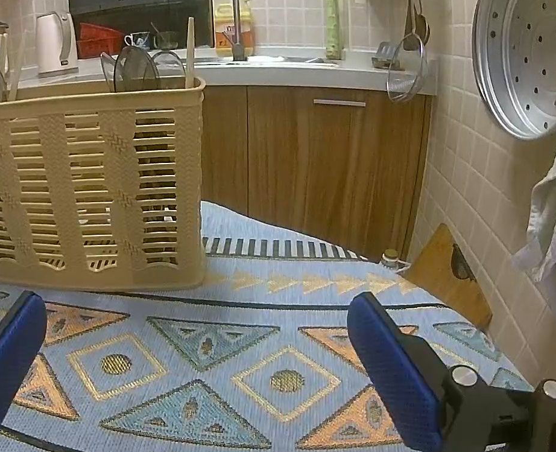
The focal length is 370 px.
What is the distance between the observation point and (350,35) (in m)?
1.25

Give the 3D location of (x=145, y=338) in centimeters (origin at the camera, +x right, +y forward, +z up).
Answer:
(-8.3, 22.1, -7.4)

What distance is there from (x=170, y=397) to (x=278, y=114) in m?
0.88

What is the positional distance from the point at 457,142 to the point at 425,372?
0.85 metres

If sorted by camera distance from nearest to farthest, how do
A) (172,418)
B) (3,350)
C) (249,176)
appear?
(3,350)
(172,418)
(249,176)

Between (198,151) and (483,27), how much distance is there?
0.56 meters

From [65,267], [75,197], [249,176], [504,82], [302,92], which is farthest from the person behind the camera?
[249,176]

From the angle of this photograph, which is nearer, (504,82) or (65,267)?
(65,267)

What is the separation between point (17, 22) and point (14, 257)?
150.6cm

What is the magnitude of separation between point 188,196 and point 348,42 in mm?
1282

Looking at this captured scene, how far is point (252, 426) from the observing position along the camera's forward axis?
17.7 cm

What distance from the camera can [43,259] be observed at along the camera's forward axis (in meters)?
0.24

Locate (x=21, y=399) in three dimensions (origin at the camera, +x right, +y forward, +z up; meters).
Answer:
(-0.139, 0.158, -0.104)

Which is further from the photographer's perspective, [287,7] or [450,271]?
[287,7]

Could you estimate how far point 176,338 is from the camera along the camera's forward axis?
0.741 feet

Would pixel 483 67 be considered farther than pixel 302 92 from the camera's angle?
No

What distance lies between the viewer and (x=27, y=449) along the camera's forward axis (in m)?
0.13

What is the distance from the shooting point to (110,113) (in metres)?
0.20

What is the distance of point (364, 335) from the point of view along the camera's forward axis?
10.7cm

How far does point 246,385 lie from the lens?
200 millimetres

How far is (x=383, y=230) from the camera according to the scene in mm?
1133

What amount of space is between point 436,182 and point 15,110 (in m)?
0.97

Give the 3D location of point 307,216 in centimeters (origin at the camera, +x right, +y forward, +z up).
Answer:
(8.8, 111.6, 2.6)
